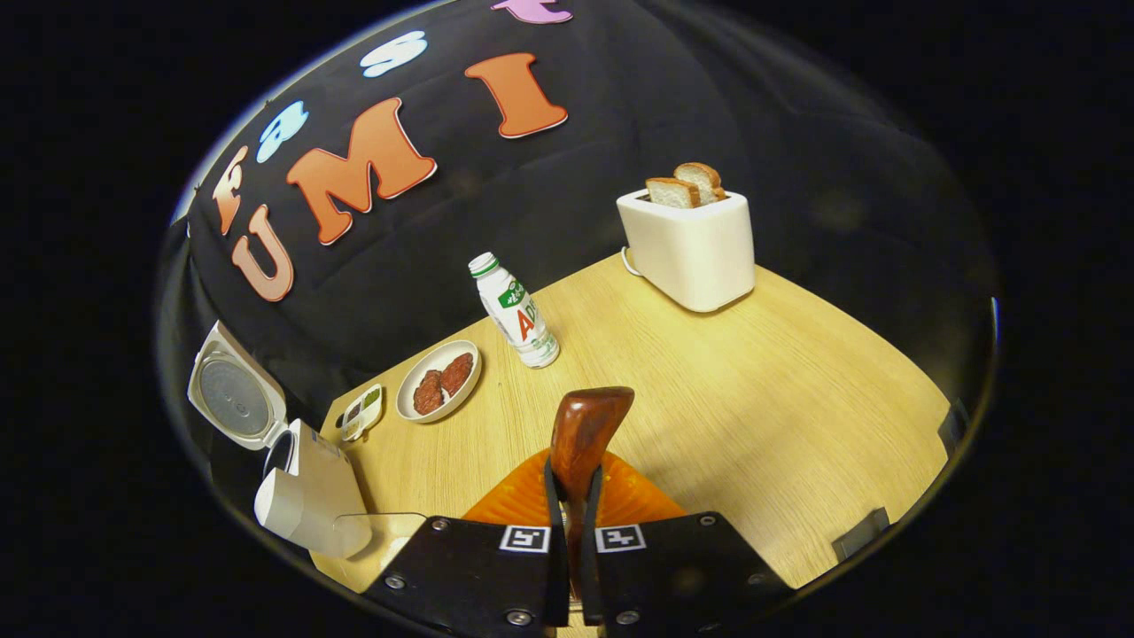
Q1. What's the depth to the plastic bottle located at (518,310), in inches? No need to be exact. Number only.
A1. 14

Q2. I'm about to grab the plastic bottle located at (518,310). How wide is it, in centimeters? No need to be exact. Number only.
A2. 6

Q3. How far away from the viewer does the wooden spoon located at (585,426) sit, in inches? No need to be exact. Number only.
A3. 4

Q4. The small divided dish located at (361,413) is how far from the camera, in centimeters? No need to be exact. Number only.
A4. 50

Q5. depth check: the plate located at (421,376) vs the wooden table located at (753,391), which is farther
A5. plate

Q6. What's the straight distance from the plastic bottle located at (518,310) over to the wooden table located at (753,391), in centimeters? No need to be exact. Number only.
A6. 30

